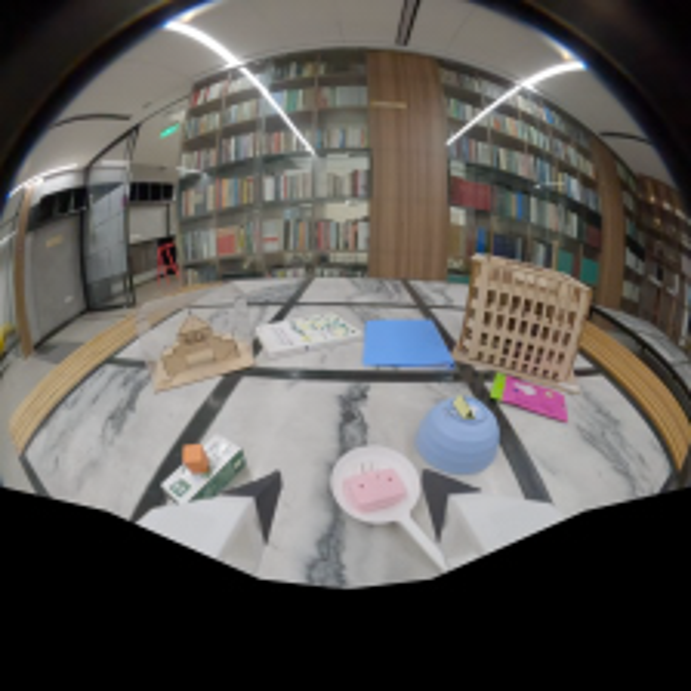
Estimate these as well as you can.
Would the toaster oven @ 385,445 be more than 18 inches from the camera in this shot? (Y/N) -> not in this picture
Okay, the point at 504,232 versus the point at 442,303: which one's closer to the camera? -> the point at 442,303
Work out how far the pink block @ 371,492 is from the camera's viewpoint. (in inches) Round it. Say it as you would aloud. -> eleven inches
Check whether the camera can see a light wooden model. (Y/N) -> Y
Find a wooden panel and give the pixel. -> 405,161
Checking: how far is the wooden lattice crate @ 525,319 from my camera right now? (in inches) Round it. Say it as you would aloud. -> twenty-two inches
